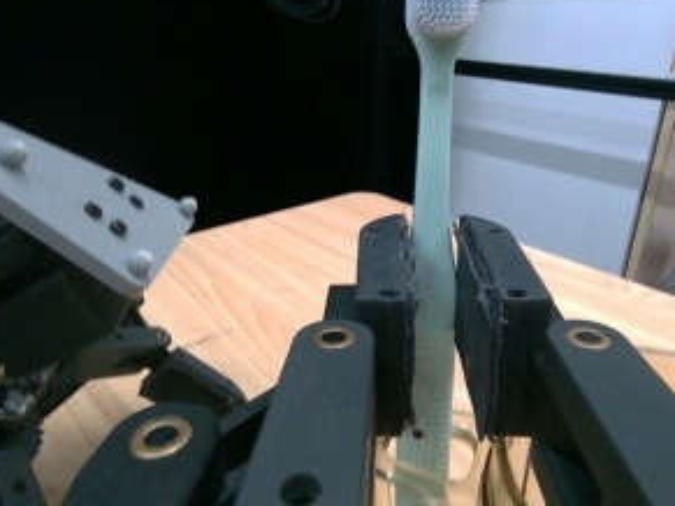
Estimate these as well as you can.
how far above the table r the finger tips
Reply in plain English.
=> The tips are 12.4 centimeters up.
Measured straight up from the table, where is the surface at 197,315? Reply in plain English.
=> It's 0.0 centimeters up.
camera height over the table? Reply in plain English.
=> The camera is at 16.9 centimeters.
